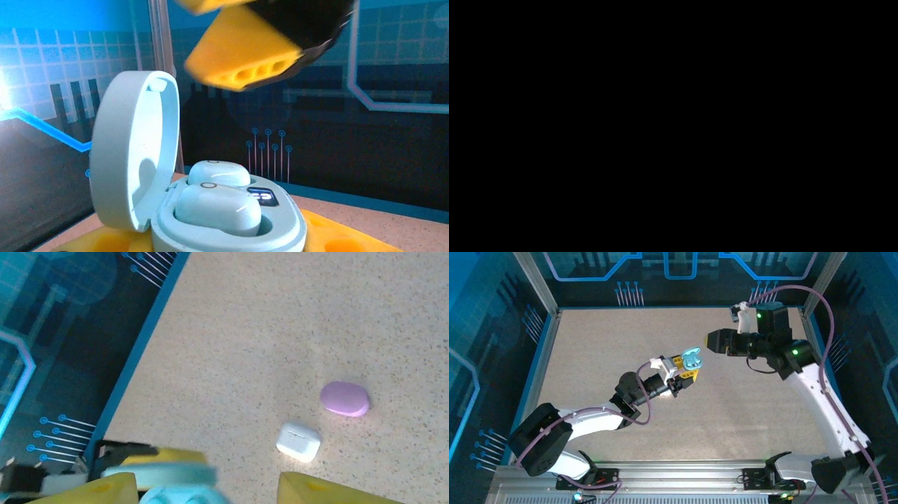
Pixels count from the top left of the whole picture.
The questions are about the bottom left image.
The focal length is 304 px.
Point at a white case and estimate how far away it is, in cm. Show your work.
Position in the image: (298, 442)
Opposite edges: (279, 434), (318, 450)
Size in pixels = √((318 - 279)² + (450 - 434)²) = 42 px
Physical size ≈ 5.6 cm
Depth = focal length · physical size / size in pixels = 304 · 5.6 / 42 = 40.5 cm
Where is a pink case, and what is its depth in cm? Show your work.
Position in the image: (344, 399)
Opposite edges: (341, 414), (349, 382)
Size in pixels = √((349 - 341)² + (414 - 382)²) = 33 px
Physical size ≈ 4.3 cm
Depth = focal length · physical size / size in pixels = 304 · 4.3 / 33 = 39.6 cm
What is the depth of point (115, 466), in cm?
19.1
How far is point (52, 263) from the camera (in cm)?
67.6
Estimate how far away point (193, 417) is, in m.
0.587
